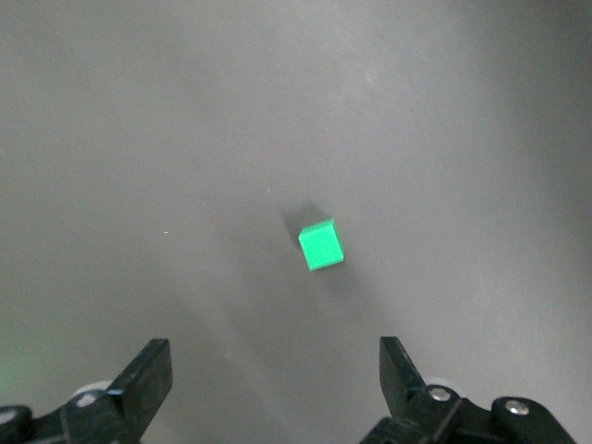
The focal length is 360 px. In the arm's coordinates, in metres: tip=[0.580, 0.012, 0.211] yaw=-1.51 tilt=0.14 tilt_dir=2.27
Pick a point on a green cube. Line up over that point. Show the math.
Green cube: pixel (319, 238)
Spot straight below the gripper: (310, 256)
Error right in the image ≈ 0.008 m
Error up in the image ≈ 0.019 m
Image right, in the arm's axes = (cos(yaw), sin(yaw)) = (cos(-1.51), sin(-1.51)) = (0.061, -0.998)
Image up, in the arm's axes = (-sin(yaw), cos(yaw)) = (0.998, 0.061)
Move = error right × image right + error up × image up = 0.008 × (0.061, -0.998) + 0.019 × (0.998, 0.061) = (0.019, -0.007) m
Target = tip + move = (0.580, 0.012) + (0.019, -0.007) = (0.599, 0.005) m
Distance to move = √(0.019² + (-0.007)²) = 0.02025 m
Lined up to begin with (within 0.02 m)? 0.02025 ≥ 0.02, so no
